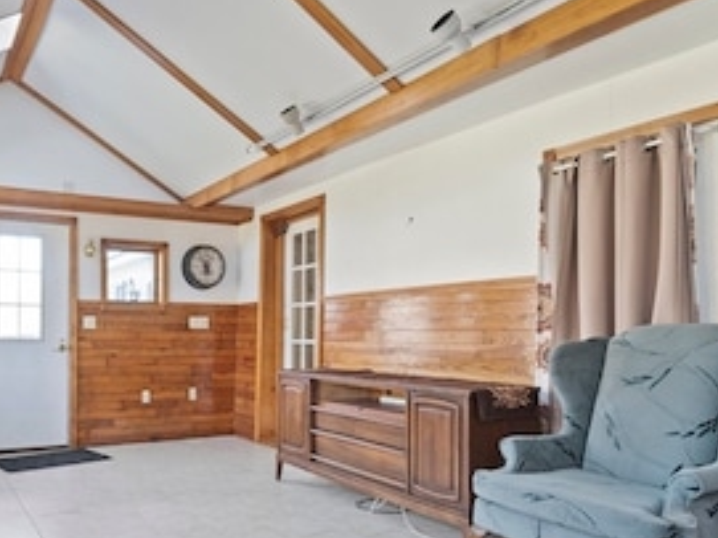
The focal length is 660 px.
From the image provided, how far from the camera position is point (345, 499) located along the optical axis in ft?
13.2

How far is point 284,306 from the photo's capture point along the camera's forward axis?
601cm

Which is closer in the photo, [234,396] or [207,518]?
[207,518]

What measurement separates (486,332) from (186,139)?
2.68 metres

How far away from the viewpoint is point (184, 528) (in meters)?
3.18

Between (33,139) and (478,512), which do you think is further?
(33,139)

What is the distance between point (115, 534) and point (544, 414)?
2.25 m

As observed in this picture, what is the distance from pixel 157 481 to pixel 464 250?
2.46 metres

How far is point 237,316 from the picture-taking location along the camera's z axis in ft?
20.7

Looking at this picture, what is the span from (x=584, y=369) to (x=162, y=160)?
3.78m

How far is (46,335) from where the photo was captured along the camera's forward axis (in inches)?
205

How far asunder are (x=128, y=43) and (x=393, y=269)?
2336 mm

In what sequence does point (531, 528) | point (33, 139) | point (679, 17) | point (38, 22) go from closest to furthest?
point (531, 528) < point (679, 17) < point (38, 22) < point (33, 139)

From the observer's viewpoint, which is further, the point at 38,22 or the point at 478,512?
the point at 38,22

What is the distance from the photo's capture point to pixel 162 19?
13.0 ft

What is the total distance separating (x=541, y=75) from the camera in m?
3.58

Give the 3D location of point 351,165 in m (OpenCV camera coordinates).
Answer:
(-0.13, -0.73, 5.02)

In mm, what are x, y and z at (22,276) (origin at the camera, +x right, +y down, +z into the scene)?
(-2897, 49, 5158)

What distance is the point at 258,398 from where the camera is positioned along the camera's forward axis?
590 centimetres

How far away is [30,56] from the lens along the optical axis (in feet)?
15.4

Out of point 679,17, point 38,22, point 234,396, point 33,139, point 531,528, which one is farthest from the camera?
point 234,396

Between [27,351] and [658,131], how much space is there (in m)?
4.59

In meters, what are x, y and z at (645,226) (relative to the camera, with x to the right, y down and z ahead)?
(1.20, -0.16, 3.43)
